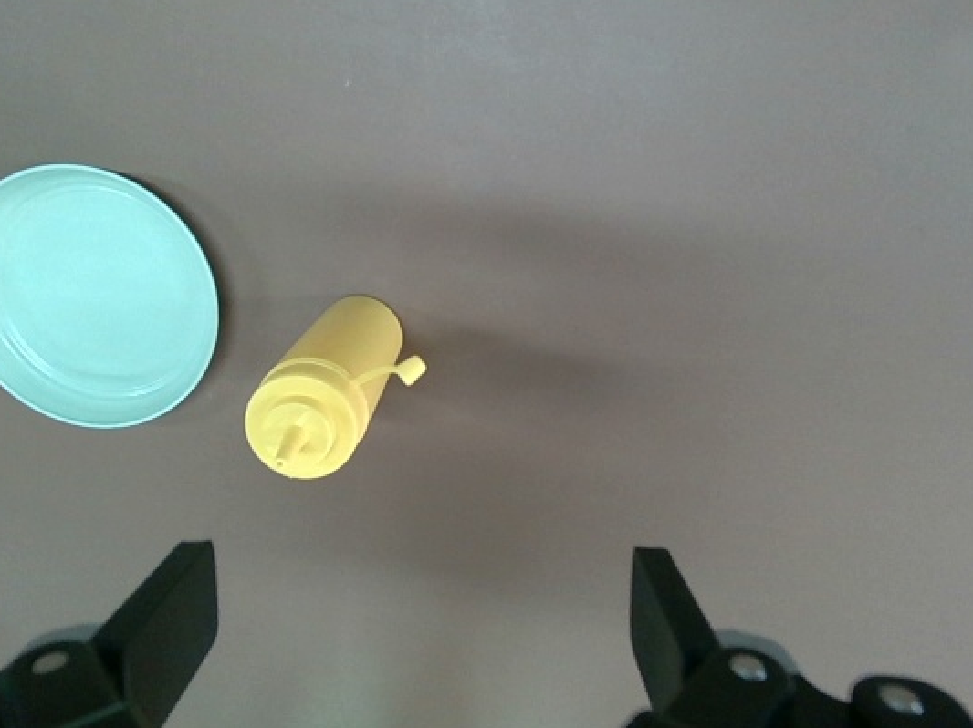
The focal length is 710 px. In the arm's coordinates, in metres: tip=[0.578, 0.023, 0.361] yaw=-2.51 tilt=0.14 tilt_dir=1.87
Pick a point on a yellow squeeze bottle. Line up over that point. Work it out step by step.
Yellow squeeze bottle: at (309, 415)
Where the gripper would land: (479, 265)
Offset right in the picture ≈ -0.084 m
Offset up in the picture ≈ -0.047 m
Picture right, in the arm's axes = (cos(yaw), sin(yaw)) = (cos(-2.51), sin(-2.51)) = (-0.807, -0.590)
Picture up, in the arm's axes = (-sin(yaw), cos(yaw)) = (0.590, -0.807)
Move = offset right * picture right + offset up * picture up = -0.084 * (-0.807, -0.590) + (-0.047) * (0.590, -0.807) = (0.040, 0.087) m
New position = tip + move = (0.578, 0.023) + (0.040, 0.087) = (0.618, 0.110) m
Length of the move = sqrt(0.040^2 + 0.087^2) = 0.096 m
Lined up to begin with (within 0.02 m)? 0.096 >= 0.02, so no
